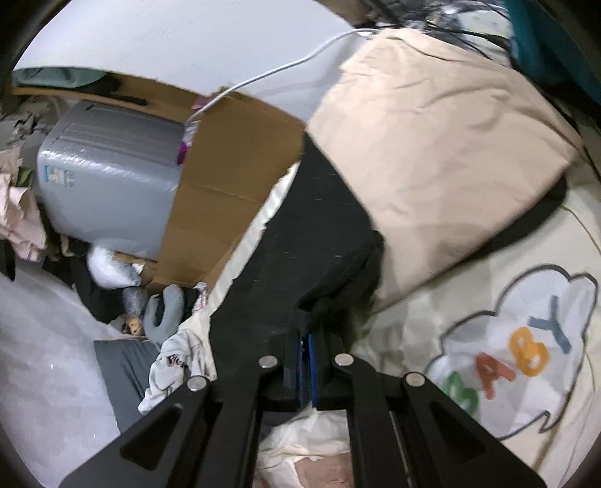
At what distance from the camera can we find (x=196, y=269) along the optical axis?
807mm

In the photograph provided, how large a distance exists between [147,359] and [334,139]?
1.062m

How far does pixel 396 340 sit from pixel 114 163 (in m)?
0.772

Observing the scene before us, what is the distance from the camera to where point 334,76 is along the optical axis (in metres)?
0.297

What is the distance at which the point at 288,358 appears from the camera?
3.21 inches

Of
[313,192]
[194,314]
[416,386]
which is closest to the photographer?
[416,386]

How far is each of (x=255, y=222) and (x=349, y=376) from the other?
0.465 metres

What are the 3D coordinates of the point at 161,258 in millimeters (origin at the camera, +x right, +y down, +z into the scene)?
(-514, 27, 719)

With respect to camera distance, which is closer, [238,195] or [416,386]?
[416,386]

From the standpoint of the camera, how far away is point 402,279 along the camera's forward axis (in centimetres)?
17.8

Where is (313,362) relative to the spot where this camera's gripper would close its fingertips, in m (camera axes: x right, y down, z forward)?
(0.003, 0.006, -0.048)

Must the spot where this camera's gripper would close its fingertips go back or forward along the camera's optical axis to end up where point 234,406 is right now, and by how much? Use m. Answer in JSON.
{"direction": "back", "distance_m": 0.075}

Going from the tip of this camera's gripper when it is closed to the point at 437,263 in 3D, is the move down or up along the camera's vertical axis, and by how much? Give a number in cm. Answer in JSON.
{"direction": "up", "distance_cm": 2.7}

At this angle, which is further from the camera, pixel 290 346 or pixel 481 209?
pixel 481 209

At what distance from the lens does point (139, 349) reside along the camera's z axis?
77.3 centimetres

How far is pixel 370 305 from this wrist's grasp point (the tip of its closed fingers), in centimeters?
11.0

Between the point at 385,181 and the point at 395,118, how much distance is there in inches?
2.94

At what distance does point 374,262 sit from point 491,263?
10.0 cm

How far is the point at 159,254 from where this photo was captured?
2.322ft

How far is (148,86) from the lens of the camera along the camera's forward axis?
17.68 inches

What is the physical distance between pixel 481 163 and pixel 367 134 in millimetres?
126

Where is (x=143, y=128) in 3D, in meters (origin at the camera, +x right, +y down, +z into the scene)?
(-0.510, -0.390, 0.524)

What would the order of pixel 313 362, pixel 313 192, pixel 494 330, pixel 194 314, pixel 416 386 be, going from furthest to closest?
1. pixel 194 314
2. pixel 313 192
3. pixel 494 330
4. pixel 313 362
5. pixel 416 386

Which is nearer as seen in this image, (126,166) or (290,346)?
(290,346)

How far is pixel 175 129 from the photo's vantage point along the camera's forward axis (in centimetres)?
59.2

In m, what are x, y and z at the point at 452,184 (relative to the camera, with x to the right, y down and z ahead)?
(0.112, -0.049, 0.142)

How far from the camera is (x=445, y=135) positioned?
14.6cm
